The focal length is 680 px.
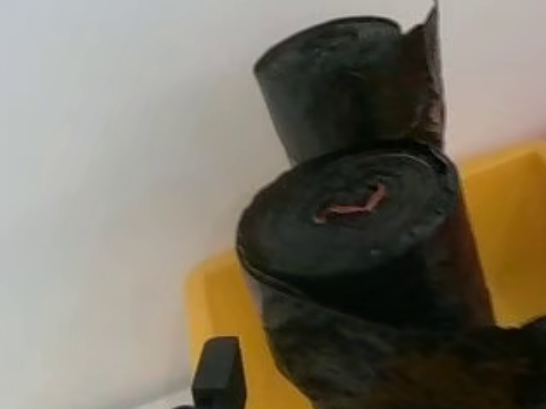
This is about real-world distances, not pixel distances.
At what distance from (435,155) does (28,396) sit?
26.2cm

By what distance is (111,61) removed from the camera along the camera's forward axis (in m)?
0.267

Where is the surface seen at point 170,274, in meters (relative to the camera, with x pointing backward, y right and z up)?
(-0.318, -0.046, -0.033)

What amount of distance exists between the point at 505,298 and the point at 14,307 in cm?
22.3

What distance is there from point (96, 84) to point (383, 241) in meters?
0.175

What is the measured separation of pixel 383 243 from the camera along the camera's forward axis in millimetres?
124

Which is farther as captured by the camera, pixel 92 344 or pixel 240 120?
pixel 92 344

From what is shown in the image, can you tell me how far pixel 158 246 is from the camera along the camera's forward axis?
0.308 m

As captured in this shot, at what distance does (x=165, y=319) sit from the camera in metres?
0.332

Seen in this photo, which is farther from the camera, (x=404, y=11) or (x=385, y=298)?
(x=404, y=11)

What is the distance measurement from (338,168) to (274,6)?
0.142 meters

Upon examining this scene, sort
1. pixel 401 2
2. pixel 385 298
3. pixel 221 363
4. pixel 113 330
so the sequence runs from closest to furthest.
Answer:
pixel 385 298, pixel 221 363, pixel 401 2, pixel 113 330

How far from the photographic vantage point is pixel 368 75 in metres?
0.198

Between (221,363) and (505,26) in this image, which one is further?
(505,26)

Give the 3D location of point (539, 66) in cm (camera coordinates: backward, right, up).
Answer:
(-31.2, 12.4, 6.4)

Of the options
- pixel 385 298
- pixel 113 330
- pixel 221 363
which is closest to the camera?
pixel 385 298

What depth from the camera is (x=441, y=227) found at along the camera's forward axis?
0.412 ft

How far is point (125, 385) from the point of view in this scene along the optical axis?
0.346 meters

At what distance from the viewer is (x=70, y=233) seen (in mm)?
295

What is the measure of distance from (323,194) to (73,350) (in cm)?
22.3

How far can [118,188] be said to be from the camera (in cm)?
28.9

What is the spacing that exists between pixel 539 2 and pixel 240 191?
15.6 cm

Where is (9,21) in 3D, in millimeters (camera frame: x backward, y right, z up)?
(-254, -88, 61)
